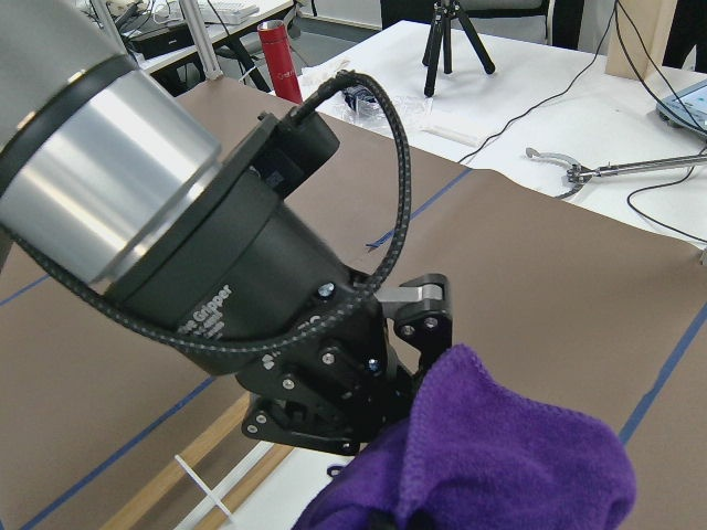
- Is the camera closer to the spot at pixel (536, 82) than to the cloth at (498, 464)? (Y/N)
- N
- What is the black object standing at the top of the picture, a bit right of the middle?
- A small tripod
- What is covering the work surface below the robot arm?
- It is covered with brown paper marked with strips of blue tape.
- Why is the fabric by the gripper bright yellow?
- It isn't yellow; it's purple.
